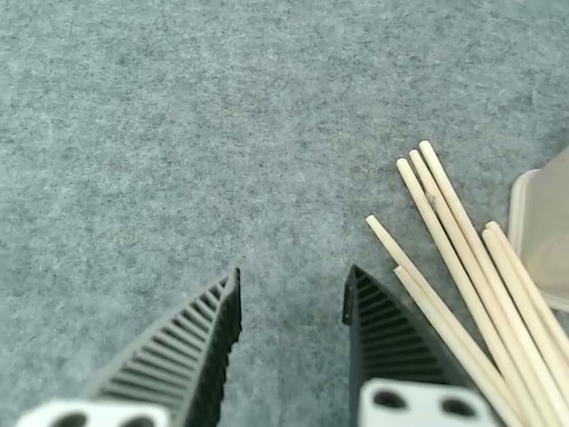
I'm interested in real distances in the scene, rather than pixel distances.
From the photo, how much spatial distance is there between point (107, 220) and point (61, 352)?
6.3 cm

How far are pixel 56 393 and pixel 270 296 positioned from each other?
0.099 metres

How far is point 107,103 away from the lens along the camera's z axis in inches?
9.01

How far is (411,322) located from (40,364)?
0.161 metres

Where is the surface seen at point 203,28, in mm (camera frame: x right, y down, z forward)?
(-49, -116, 249)

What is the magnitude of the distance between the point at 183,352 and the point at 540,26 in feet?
0.944

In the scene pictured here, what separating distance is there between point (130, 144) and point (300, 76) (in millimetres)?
105

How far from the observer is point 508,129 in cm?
22.2

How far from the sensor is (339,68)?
0.240 m

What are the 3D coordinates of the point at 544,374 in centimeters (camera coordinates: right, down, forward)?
(10.5, 6.3, 16.0)

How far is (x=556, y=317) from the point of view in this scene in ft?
0.579

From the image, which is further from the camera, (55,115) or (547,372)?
(55,115)

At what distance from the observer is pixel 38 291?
0.187 metres

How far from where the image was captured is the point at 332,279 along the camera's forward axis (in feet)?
0.622

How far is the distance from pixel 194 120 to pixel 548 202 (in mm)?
182

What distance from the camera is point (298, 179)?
210 mm

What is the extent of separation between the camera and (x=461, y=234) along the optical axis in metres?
0.188

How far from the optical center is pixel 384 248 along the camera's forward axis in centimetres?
19.5

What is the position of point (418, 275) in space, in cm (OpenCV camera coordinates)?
(6.0, 2.6, 17.9)

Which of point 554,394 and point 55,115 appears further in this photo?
point 55,115
